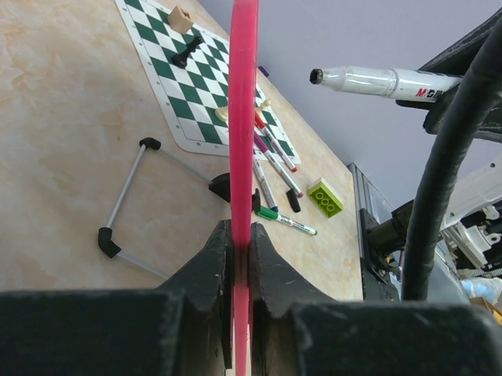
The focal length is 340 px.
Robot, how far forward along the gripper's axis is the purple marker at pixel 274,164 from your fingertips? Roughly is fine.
0.33 meters.
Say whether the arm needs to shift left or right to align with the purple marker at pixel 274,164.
Right.
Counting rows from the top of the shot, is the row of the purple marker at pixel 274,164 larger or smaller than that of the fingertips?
Smaller.
